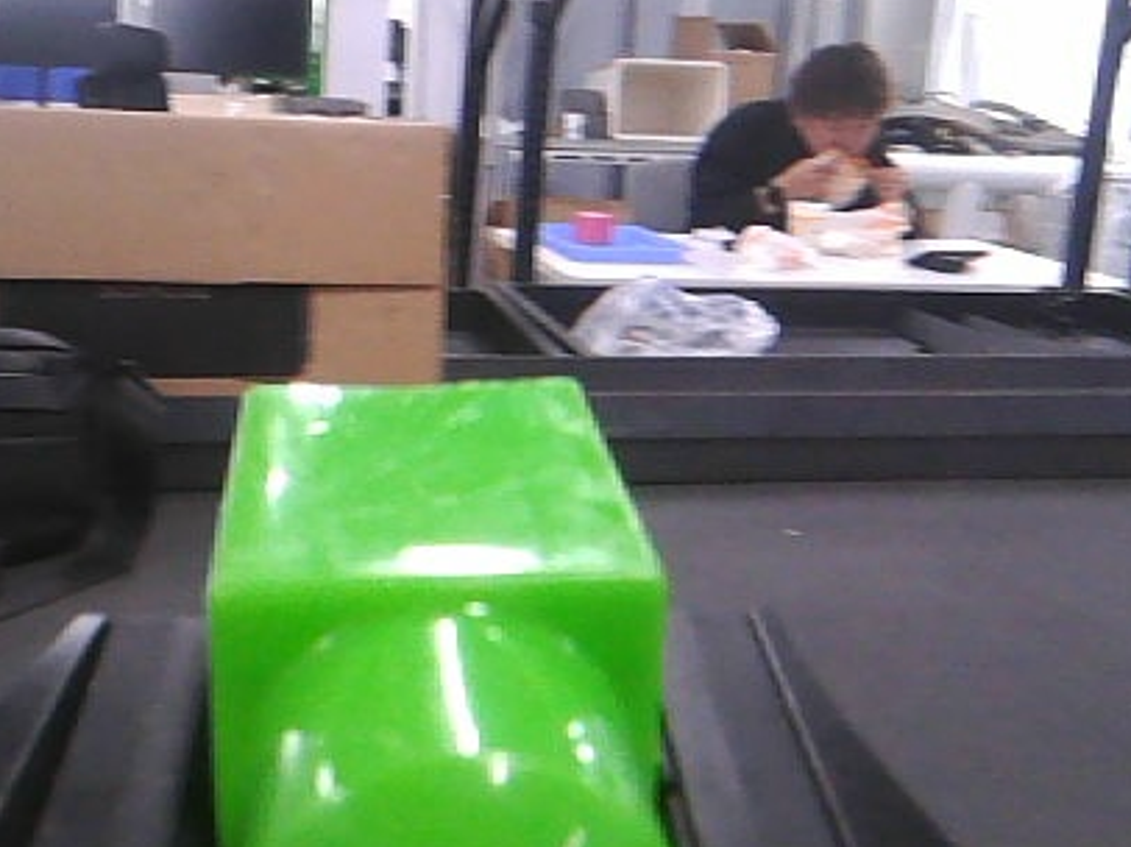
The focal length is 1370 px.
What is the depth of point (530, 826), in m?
0.08
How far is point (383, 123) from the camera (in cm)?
104.7
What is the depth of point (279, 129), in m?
1.01
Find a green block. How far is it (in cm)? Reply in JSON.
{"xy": [430, 541], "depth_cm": 9.6}
